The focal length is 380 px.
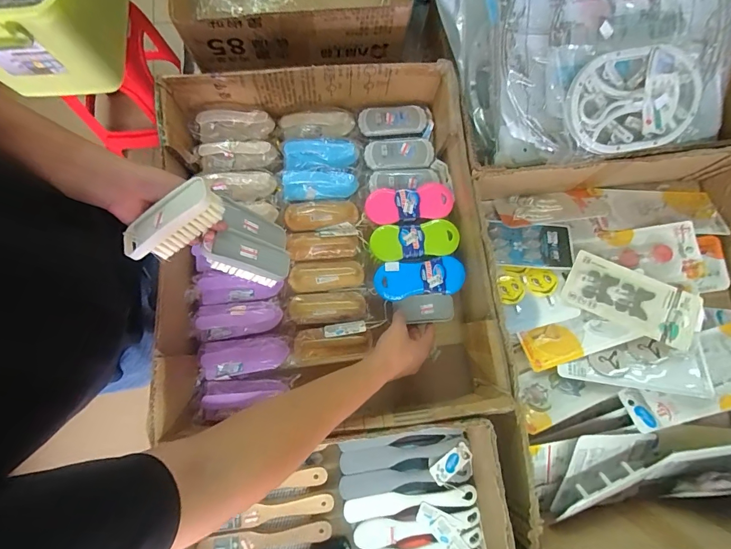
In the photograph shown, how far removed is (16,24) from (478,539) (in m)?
1.324

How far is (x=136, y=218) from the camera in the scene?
0.435 metres

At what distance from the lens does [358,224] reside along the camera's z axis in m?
0.683

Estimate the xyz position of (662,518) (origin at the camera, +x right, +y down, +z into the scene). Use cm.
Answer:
(43.7, 35.9, 56.6)

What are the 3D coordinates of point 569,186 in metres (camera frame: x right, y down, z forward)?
(0.368, -0.160, 0.686)

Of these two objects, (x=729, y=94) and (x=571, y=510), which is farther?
(x=729, y=94)

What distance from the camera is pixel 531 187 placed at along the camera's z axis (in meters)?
0.673

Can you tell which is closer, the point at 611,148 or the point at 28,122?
the point at 28,122

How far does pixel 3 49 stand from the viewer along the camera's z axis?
85.1 centimetres

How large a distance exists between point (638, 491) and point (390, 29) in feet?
2.957

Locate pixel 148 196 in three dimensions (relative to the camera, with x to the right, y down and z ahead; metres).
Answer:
(-0.250, -0.090, 0.428)

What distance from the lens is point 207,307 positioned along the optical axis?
0.633 meters

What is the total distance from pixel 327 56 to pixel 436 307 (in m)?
0.545

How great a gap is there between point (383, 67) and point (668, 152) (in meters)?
0.475

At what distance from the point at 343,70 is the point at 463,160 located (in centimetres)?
25.5

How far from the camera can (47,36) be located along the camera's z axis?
85.8 centimetres

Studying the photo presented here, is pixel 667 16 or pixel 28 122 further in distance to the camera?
pixel 667 16

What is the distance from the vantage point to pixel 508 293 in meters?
0.645

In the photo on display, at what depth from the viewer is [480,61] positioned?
67.3 centimetres

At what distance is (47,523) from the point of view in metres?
0.229

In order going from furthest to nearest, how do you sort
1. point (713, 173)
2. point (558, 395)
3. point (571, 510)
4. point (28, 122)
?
point (713, 173), point (558, 395), point (571, 510), point (28, 122)

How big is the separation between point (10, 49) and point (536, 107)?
3.798 feet

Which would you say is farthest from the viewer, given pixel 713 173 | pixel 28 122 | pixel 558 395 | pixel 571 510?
pixel 713 173
